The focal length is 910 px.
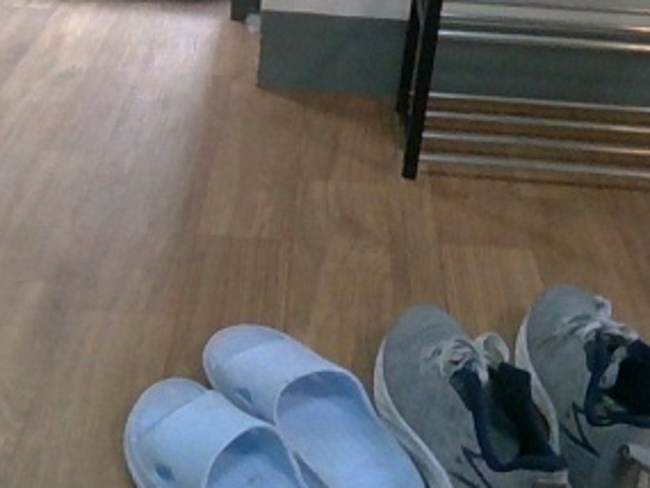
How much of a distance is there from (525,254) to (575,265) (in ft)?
0.172

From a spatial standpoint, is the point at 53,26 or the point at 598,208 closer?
the point at 598,208

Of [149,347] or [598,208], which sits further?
[598,208]

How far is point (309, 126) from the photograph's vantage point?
1.216 metres

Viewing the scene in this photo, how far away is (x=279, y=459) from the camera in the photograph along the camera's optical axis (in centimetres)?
72.2

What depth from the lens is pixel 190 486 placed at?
688 millimetres

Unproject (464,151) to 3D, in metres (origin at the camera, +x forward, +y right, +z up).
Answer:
(1.171, 0.175, 0.119)

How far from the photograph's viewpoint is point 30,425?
758mm

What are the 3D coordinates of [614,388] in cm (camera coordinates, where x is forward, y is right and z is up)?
(73.9, 22.6, -11.3)

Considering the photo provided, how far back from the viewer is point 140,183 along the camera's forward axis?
1077mm

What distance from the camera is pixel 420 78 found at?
3.607ft

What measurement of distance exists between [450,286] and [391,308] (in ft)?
0.241

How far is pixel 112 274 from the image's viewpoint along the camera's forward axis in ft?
3.052

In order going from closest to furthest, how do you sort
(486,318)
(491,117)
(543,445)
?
(543,445)
(486,318)
(491,117)

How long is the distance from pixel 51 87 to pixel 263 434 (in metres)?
0.759

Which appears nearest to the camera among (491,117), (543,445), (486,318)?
(543,445)

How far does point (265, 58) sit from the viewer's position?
1242mm

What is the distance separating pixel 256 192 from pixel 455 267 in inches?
10.01

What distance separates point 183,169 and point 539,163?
1.454 ft

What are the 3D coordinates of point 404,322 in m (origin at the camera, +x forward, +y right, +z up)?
(0.810, 0.068, -0.068)

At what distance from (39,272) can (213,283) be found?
0.180m

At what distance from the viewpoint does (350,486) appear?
0.715m
